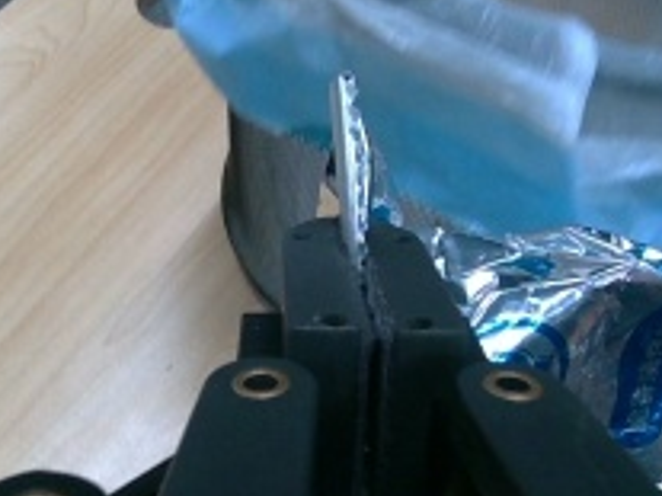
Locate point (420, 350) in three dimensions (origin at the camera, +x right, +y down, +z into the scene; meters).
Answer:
(0.011, 0.012, 0.084)

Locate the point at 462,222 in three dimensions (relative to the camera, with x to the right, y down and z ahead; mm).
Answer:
(32, -6, 174)

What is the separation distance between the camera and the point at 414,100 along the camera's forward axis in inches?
6.39

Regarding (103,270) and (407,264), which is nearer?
(407,264)

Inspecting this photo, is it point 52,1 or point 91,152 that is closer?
point 91,152

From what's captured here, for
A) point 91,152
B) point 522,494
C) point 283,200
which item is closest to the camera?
point 522,494

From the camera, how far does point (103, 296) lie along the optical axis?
39.4cm

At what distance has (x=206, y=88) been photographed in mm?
474

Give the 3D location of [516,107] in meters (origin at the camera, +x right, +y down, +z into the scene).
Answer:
(0.039, -0.030, 0.152)

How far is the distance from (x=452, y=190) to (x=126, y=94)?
0.345 metres

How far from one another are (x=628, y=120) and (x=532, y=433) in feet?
0.375

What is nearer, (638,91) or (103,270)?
(638,91)

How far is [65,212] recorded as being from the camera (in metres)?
0.414

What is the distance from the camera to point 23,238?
0.402m

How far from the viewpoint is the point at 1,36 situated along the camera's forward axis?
0.468 metres

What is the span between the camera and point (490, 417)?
72mm

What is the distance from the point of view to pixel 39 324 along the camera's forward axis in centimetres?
38.0

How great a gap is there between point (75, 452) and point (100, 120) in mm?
214

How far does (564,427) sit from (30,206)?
40.1cm

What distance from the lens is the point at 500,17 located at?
0.152 metres

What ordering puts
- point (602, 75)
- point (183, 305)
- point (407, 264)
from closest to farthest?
point (407, 264) < point (602, 75) < point (183, 305)

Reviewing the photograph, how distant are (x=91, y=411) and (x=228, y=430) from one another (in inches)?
12.76
